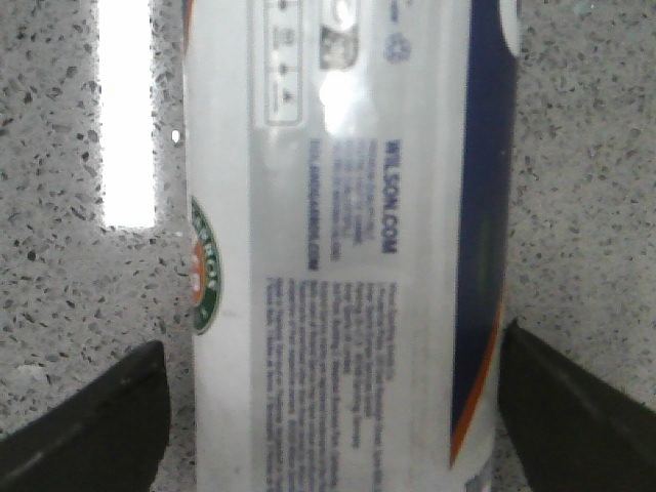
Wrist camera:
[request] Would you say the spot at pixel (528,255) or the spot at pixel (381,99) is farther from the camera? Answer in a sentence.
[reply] Looking at the spot at pixel (528,255) and the spot at pixel (381,99), the one further back is the spot at pixel (528,255).
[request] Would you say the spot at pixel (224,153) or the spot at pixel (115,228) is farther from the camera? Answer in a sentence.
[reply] Looking at the spot at pixel (224,153) and the spot at pixel (115,228), the one further back is the spot at pixel (115,228).
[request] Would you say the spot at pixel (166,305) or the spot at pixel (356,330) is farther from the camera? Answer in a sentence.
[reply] Looking at the spot at pixel (166,305) and the spot at pixel (356,330), the one further back is the spot at pixel (166,305).
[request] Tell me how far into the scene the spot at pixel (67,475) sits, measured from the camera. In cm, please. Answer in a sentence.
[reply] Looking through the camera, the spot at pixel (67,475) is about 7.4 centimetres away.
